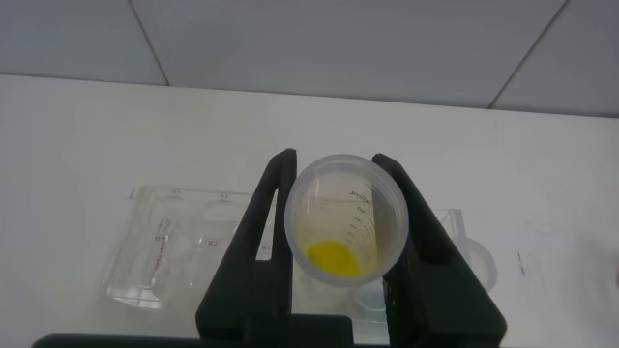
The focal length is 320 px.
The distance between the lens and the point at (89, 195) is 30.7 centimeters.
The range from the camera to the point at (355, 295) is 25.7 centimeters.
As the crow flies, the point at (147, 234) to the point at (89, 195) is 7.9 centimeters.
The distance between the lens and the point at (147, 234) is 28.8 centimeters.
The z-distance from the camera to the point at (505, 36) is 30.2 centimeters.
